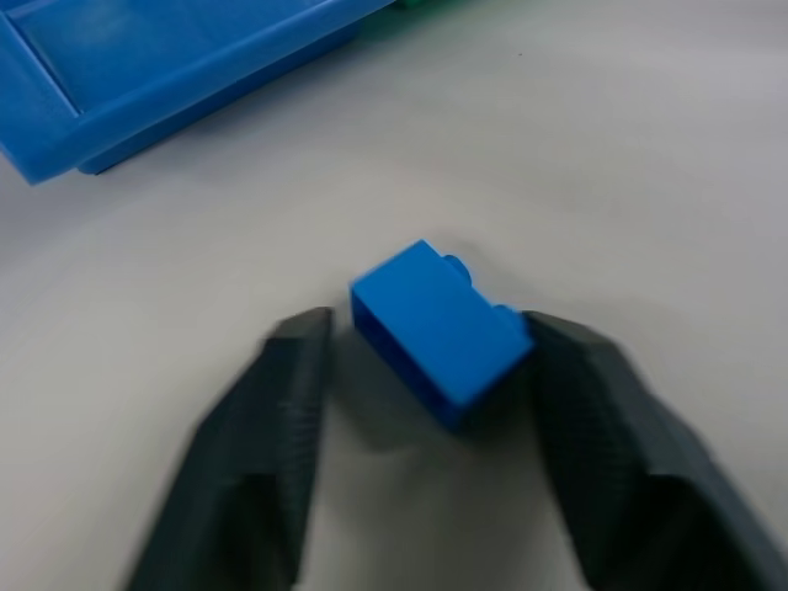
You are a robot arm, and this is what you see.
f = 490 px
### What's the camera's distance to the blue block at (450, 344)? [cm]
It's about 9.1 centimeters away.

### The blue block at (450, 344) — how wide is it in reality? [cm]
Approximately 2.3 centimeters.

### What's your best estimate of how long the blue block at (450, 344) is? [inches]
1.3 inches, roughly.

